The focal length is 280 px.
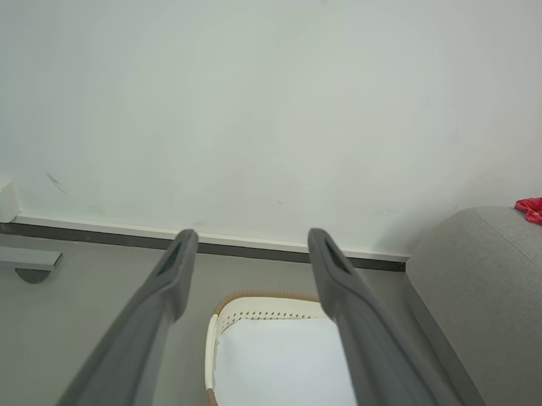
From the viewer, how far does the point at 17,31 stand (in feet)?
1.44

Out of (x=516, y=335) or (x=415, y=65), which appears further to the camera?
(x=415, y=65)

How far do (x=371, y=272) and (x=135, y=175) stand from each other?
729 mm

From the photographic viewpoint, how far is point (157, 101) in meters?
0.54

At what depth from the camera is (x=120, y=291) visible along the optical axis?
23.47 inches

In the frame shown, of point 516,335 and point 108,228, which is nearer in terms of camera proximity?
point 516,335

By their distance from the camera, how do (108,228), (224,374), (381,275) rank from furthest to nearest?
1. (381,275)
2. (108,228)
3. (224,374)

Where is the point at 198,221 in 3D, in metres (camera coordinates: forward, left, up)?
(0.710, 0.190, -0.048)

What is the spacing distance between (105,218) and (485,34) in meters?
0.92

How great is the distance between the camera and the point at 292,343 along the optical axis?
1.703ft

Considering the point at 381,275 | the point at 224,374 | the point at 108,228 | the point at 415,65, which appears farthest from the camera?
the point at 381,275

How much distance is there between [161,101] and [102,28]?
15.1 cm

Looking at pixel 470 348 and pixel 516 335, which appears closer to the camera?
pixel 516 335

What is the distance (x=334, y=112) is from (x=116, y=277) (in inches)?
24.66

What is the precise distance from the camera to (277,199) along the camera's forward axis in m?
0.71

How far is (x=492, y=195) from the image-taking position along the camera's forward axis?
2.582 ft

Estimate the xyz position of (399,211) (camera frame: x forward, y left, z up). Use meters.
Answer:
(0.778, -0.346, -0.025)

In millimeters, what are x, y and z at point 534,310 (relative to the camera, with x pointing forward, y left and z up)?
(452, -423, -173)

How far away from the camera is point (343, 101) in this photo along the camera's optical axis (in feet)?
1.95

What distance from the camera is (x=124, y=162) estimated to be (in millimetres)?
597

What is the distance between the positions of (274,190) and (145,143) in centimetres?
31.6

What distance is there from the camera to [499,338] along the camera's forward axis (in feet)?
1.58

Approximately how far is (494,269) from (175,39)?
718 millimetres
